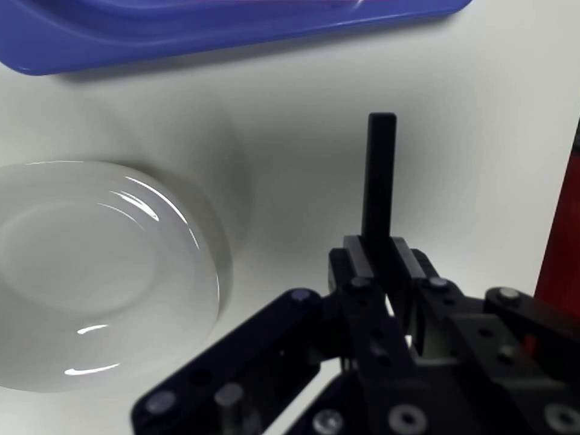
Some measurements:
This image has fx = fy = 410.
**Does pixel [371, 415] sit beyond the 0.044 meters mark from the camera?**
Yes

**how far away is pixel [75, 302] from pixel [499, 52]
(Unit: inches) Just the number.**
16.1

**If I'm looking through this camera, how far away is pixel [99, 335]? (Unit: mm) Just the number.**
373

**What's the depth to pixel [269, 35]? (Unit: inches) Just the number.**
9.6

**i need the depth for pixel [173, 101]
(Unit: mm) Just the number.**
292

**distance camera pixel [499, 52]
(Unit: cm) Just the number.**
33.0

